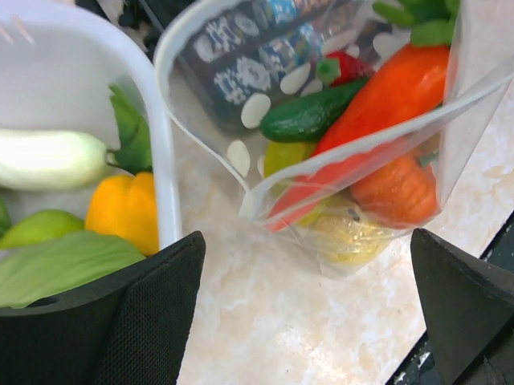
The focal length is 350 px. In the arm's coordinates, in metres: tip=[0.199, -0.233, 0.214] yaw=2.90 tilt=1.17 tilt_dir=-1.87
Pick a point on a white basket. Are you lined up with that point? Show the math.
White basket: at (47, 54)
Where the gripper would land if it went straight down: (285, 271)
Gap right in the image: about -0.173 m
Gap up in the image: about 0.135 m
Image right, in the arm's axes = (cos(yaw), sin(yaw)) = (cos(2.90), sin(2.90)) = (-0.971, 0.239)
Image up, in the arm's axes = (-sin(yaw), cos(yaw)) = (-0.239, -0.971)
Move = gap right * image right + gap up * image up = -0.173 * (-0.971, 0.239) + 0.135 * (-0.239, -0.971) = (0.136, -0.172) m
Goal = tip + move = (0.199, -0.233) + (0.136, -0.172) = (0.335, -0.405) m
Distance to move = sqrt(0.136^2 + (-0.172)^2) = 0.219 m
Lined up (within 0.02 m)? 0.219 >= 0.02, so no
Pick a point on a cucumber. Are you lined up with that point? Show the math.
Cucumber: at (298, 120)
Where the gripper would land if it went straight down: (285, 271)
Gap right in the image: about 0.000 m
Gap up in the image: about 0.093 m
Image right, in the arm's axes = (cos(yaw), sin(yaw)) = (cos(2.90), sin(2.90)) = (-0.971, 0.239)
Image up, in the arm's axes = (-sin(yaw), cos(yaw)) = (-0.239, -0.971)
Move = gap right * image right + gap up * image up = 0.000 * (-0.971, 0.239) + 0.093 * (-0.239, -0.971) = (-0.022, -0.090) m
Goal = tip + move = (0.199, -0.233) + (-0.022, -0.090) = (0.177, -0.323) m
Distance to move = sqrt((-0.022)^2 + (-0.090)^2) = 0.093 m
Lined up (within 0.02 m)? 0.093 >= 0.02, so no
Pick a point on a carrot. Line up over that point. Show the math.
Carrot: at (402, 92)
Where the gripper would land if it went straight down: (285, 271)
Gap right in the image: about 0.056 m
Gap up in the image: about 0.087 m
Image right, in the arm's axes = (cos(yaw), sin(yaw)) = (cos(2.90), sin(2.90)) = (-0.971, 0.239)
Image up, in the arm's axes = (-sin(yaw), cos(yaw)) = (-0.239, -0.971)
Move = gap right * image right + gap up * image up = 0.056 * (-0.971, 0.239) + 0.087 * (-0.239, -0.971) = (-0.075, -0.071) m
Goal = tip + move = (0.199, -0.233) + (-0.075, -0.071) = (0.124, -0.304) m
Distance to move = sqrt((-0.075)^2 + (-0.071)^2) = 0.103 m
Lined up already (within 0.02 m)? 0.103 >= 0.02, so no
